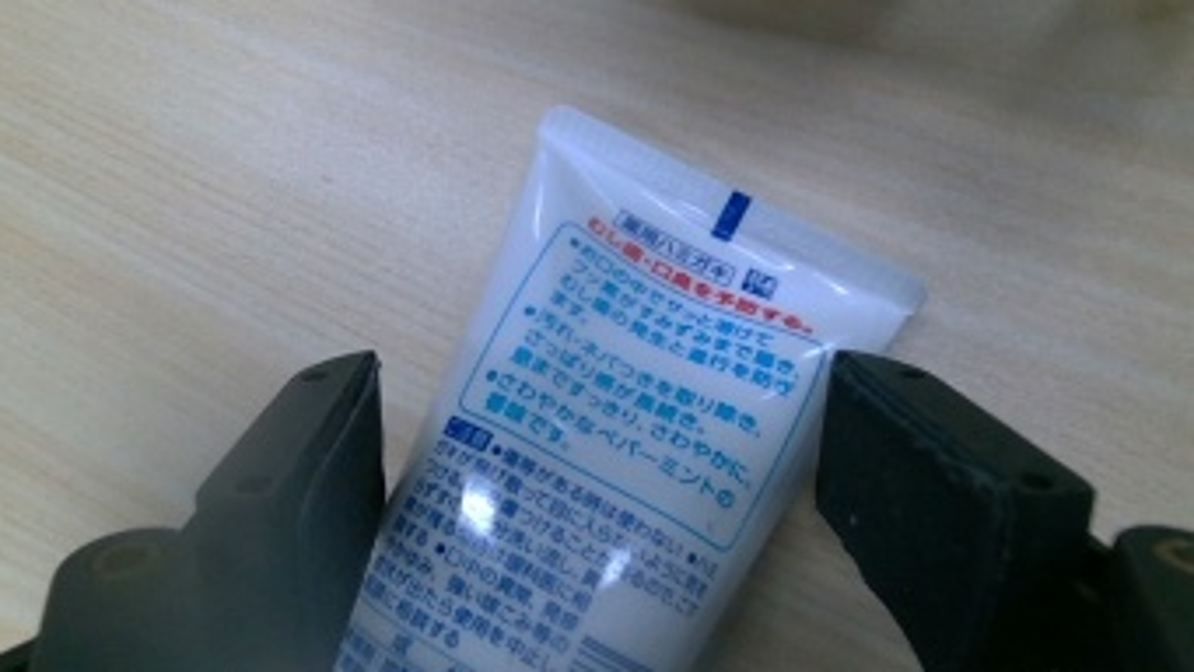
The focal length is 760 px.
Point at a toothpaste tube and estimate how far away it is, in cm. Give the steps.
Location: (614, 449)
Opposite edges: (422, 441), (733, 594)
Size in pixels = sqrt((733 - 422)^2 + (594 - 441)^2) = 347 px
Real size ≈ 4.6 cm
Distance from the camera = focal length * real size / size in pixels = 760 * 4.6 / 347 = 10.1 cm
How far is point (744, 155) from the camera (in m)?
0.124
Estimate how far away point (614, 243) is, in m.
0.113
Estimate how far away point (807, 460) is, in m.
0.093
